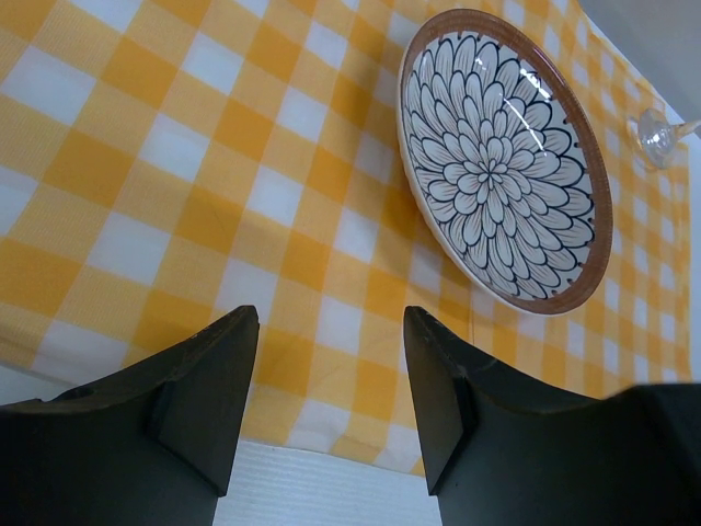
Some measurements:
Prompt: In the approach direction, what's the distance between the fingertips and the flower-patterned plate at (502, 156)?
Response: 0.18 metres.

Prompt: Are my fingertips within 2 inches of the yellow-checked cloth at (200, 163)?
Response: No.

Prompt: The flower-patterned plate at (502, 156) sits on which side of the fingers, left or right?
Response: Right.

